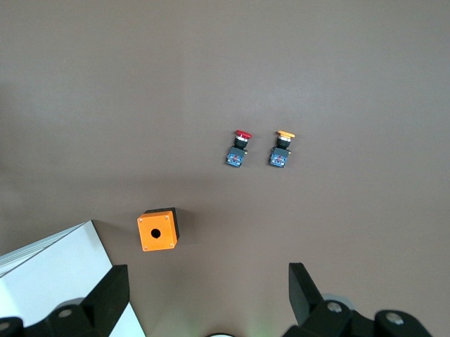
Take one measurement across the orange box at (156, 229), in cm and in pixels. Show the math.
Physical size ≈ 8.4 cm
Edge pixels: (139, 232), (177, 227)
Size in pixels = √((177 - 139)² + (232 - 227)²) = 38 px
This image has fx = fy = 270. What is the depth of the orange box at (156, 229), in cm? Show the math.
Depth = focal length · physical size / size in pixels = 270 · 8.4 / 38 = 59.7 cm
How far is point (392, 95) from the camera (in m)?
0.595
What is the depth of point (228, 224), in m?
0.652
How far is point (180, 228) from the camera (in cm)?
65.7
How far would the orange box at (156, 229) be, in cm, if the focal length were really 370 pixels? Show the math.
Depth = focal length · physical size / size in pixels = 370 · 8.4 / 38 = 81.8 cm
